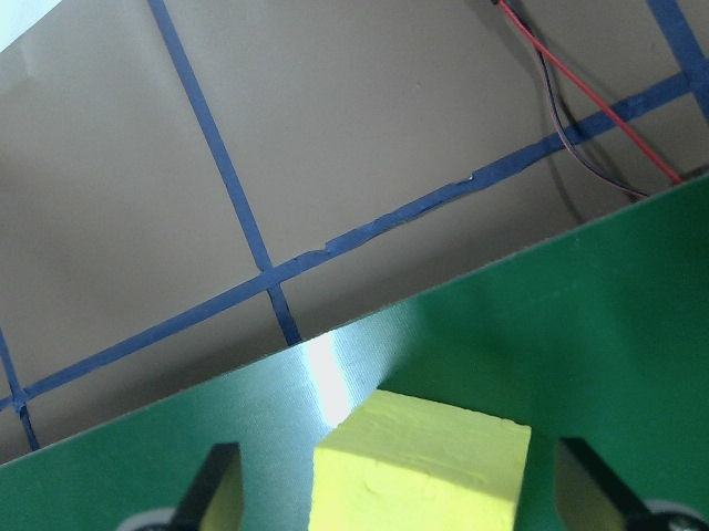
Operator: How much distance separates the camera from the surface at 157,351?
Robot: 343mm
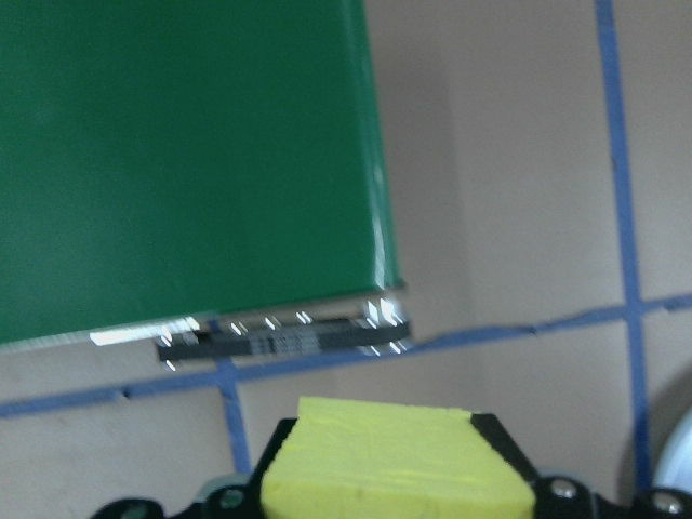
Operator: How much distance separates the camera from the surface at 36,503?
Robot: 299mm
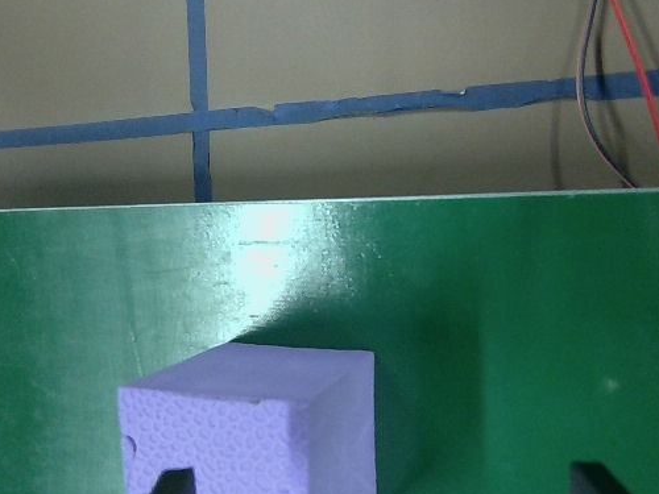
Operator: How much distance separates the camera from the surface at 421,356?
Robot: 205mm
